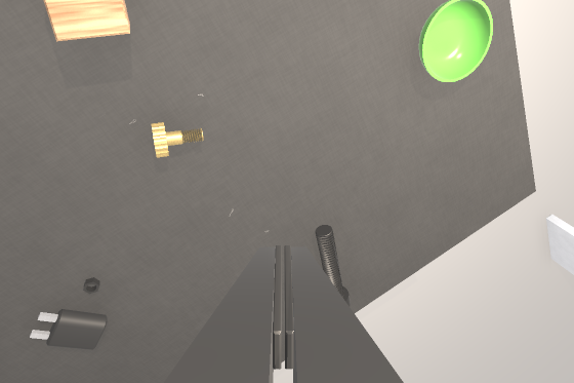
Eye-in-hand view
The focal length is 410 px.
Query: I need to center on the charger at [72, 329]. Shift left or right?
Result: left
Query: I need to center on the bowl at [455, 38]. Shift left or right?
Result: right
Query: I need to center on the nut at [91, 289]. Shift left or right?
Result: left
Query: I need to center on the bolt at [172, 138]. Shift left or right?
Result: left
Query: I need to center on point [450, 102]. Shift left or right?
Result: right
